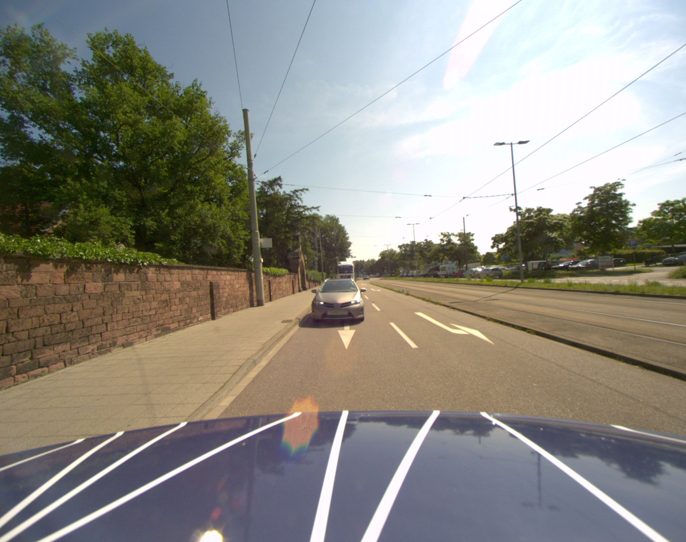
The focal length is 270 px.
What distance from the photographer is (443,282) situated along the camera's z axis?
31192 mm

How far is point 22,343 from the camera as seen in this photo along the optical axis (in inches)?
166

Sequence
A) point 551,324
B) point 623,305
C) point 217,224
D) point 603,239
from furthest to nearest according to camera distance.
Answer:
1. point 603,239
2. point 217,224
3. point 623,305
4. point 551,324

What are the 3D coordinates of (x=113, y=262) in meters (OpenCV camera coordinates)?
(-4.99, -0.18, 5.91)

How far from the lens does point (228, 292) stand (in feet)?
37.2

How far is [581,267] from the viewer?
32035mm

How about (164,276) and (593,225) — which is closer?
(164,276)

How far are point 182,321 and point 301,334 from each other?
3650 mm

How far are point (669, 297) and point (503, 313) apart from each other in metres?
5.78

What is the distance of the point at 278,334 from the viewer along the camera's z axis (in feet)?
24.4

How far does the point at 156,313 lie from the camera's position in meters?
7.12

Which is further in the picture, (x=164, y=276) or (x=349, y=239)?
(x=349, y=239)

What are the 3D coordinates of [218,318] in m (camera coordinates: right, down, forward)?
(-4.80, 1.83, 10.42)

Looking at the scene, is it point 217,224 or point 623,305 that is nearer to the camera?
point 623,305

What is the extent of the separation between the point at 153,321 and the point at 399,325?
6972mm

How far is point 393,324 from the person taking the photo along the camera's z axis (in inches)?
352

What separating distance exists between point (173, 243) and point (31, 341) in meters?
15.5

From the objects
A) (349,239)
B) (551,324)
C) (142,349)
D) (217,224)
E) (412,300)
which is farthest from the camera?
(349,239)

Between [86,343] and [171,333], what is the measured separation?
7.97 ft

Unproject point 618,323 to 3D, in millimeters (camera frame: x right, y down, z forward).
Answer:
(7227, 1393, 6942)

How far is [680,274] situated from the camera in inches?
663

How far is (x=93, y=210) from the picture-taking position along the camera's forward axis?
13613 mm

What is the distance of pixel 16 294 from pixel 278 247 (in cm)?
2350
